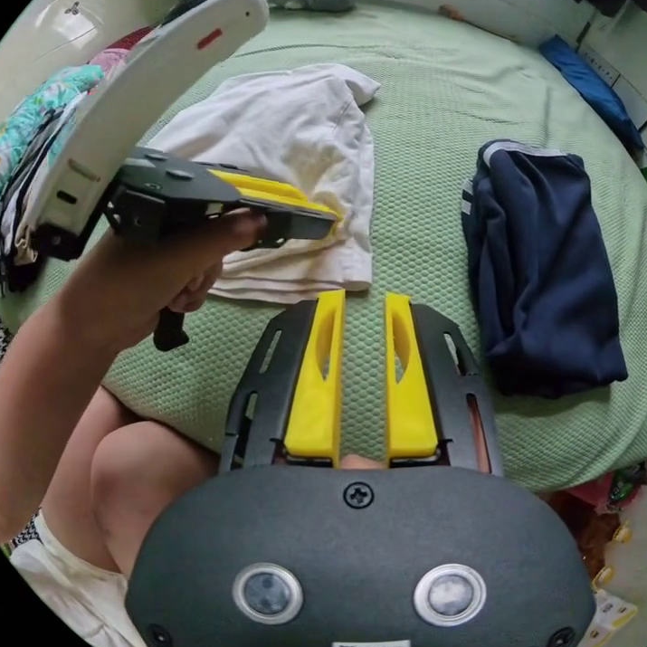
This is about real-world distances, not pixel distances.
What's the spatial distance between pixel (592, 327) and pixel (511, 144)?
approximately 23.0 cm
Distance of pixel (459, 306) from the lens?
approximately 21.4 cm
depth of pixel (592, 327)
approximately 17.4 cm
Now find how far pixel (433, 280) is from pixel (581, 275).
approximately 18.4 cm
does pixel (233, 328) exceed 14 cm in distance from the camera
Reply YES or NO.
YES
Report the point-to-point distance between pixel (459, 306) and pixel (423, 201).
approximately 12.0 cm
